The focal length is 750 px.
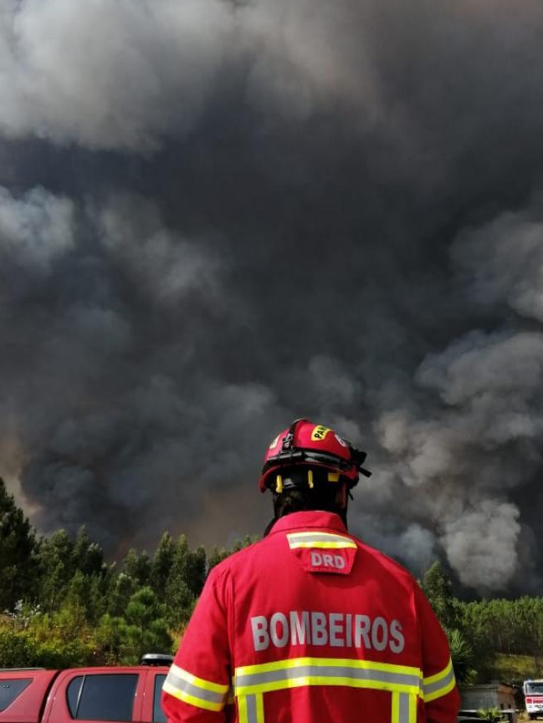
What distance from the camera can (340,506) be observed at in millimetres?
2886

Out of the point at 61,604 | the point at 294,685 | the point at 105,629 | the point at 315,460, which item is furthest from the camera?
the point at 61,604

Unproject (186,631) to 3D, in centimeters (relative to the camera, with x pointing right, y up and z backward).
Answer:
(-28, -91, -248)

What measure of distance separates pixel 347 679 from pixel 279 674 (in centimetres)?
22

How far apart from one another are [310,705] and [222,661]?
299 mm

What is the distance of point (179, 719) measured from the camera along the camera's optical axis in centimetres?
224

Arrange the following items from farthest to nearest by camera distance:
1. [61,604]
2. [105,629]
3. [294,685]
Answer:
[61,604], [105,629], [294,685]

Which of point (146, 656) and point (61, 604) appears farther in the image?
point (61, 604)

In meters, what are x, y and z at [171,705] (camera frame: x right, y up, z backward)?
(-0.30, -1.06, -2.27)

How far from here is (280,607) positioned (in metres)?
2.34

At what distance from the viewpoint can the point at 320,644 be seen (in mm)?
2307

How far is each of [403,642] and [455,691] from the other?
390mm

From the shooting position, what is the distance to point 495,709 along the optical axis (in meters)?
45.0

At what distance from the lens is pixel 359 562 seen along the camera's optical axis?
255 centimetres

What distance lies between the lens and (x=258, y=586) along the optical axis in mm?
2373

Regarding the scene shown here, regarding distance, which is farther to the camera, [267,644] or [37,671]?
[37,671]

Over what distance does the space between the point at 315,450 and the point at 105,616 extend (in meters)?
28.4

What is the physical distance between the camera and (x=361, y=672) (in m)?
2.32

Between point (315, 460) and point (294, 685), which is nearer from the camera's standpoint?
point (294, 685)

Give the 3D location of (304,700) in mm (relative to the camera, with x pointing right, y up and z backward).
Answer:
(99, -1032, -2230)

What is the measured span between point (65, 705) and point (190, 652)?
6.48 metres

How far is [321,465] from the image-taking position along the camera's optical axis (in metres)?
2.80

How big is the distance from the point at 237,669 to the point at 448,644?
2.84ft
